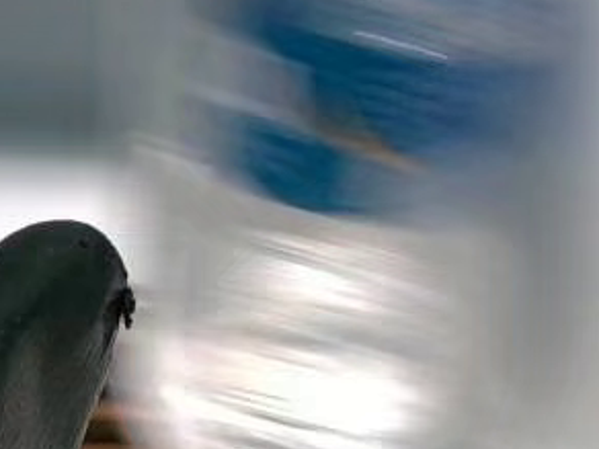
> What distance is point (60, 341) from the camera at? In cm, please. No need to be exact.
approximately 8 cm
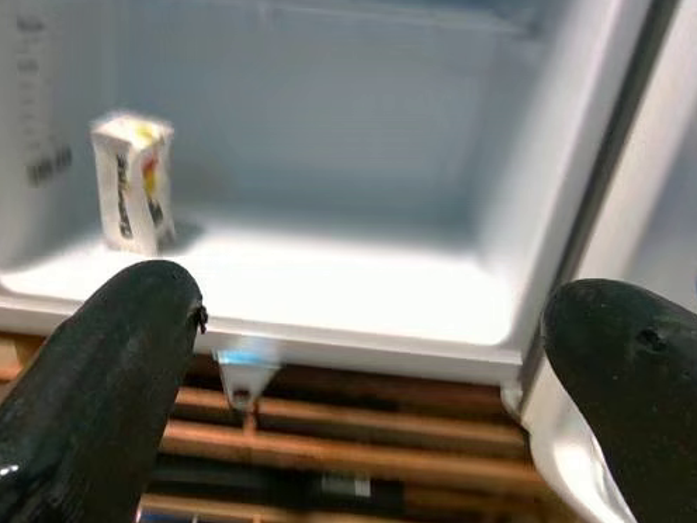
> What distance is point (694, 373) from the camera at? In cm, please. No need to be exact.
approximately 7 cm
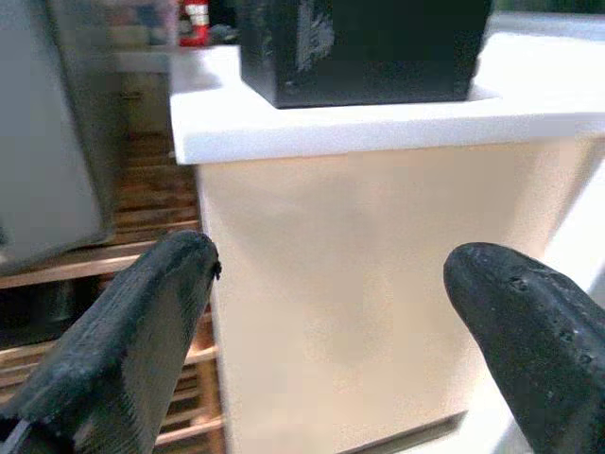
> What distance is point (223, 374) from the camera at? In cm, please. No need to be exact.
approximately 56 cm
